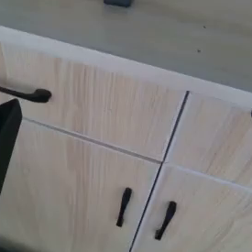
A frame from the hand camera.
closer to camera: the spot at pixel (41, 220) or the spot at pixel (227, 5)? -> The spot at pixel (227, 5)
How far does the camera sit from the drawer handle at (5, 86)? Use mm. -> Around 391 millimeters
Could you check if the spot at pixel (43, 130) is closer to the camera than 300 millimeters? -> No
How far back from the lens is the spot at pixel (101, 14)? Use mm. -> Around 365 millimeters
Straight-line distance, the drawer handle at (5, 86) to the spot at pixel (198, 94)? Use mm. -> Around 245 millimeters
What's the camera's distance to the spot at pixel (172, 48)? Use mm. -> Around 334 millimeters
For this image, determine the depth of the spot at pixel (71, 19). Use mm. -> Around 352 millimeters
